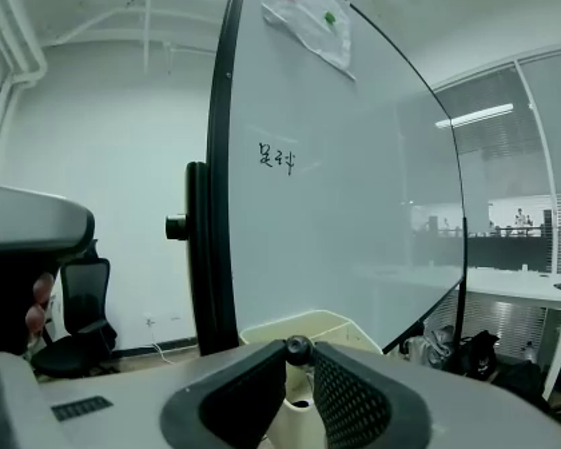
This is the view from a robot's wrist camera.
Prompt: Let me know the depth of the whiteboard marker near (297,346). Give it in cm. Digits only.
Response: 10.0

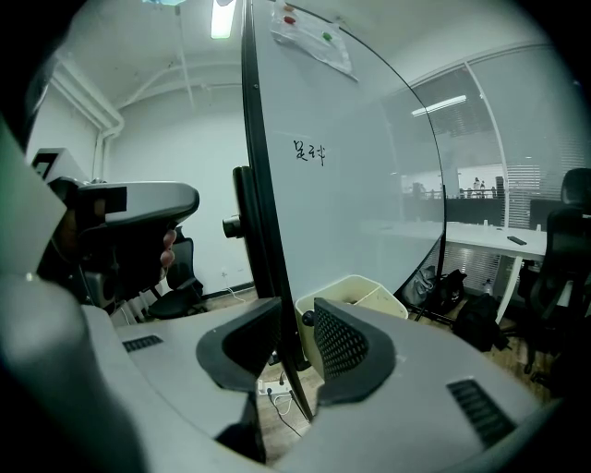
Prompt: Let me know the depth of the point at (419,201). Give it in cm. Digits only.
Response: 38.0

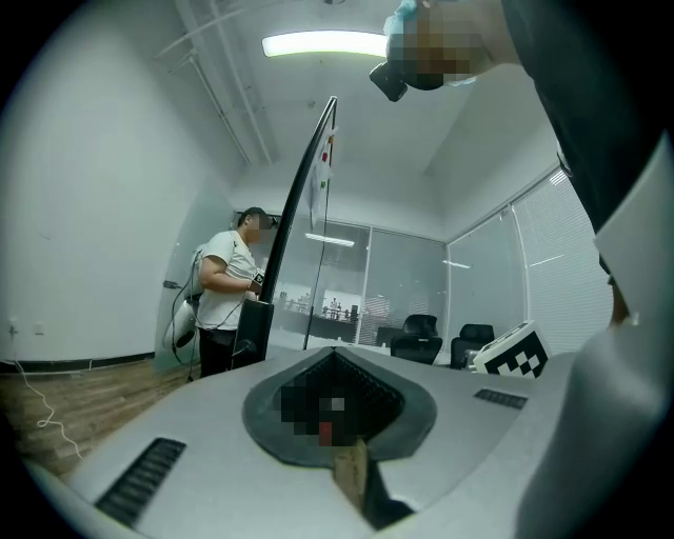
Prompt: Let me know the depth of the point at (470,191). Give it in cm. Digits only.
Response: 185.4

